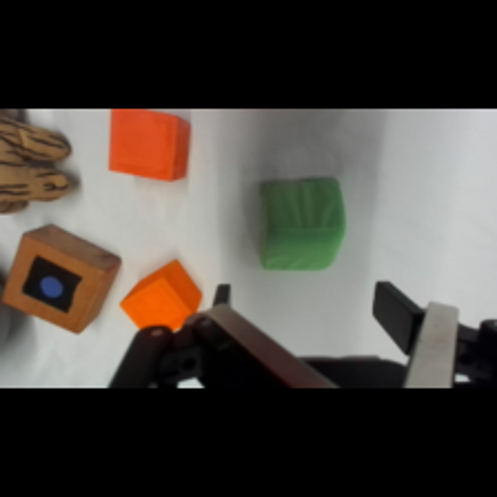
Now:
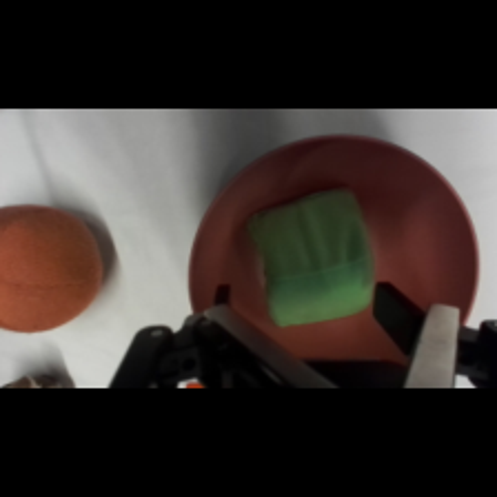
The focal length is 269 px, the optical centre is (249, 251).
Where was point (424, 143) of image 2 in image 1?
out of view
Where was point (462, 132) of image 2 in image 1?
out of view
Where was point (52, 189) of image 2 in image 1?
out of view
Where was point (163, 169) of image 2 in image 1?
out of view
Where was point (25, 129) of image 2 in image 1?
out of view
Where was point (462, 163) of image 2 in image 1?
out of view
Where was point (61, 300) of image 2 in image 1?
out of view
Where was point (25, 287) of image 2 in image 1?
out of view
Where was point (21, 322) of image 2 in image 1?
out of view
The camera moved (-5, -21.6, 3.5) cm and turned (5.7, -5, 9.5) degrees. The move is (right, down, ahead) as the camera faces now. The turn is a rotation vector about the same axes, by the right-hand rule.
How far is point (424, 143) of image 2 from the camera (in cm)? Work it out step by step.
Same point in image 1: out of view, so can't triangulate
Depth ≈ 19.7 cm
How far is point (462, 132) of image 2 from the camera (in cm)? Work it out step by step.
Same point in image 1: out of view, so can't triangulate
Depth ≈ 19.5 cm
